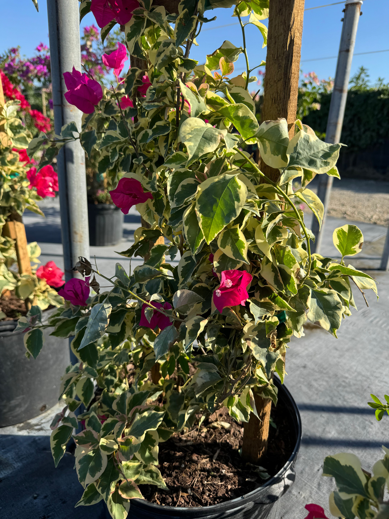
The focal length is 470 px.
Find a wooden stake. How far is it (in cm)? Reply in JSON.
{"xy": [256, 431], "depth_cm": 86.4}
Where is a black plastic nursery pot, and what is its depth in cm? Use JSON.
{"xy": [104, 224], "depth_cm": 294.6}
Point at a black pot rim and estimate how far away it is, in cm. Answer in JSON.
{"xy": [266, 484], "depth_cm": 77.9}
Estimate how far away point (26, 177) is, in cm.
135.5
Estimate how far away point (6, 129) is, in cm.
122.4
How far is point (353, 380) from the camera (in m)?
1.51
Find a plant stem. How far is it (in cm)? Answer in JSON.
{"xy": [290, 203], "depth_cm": 58.8}
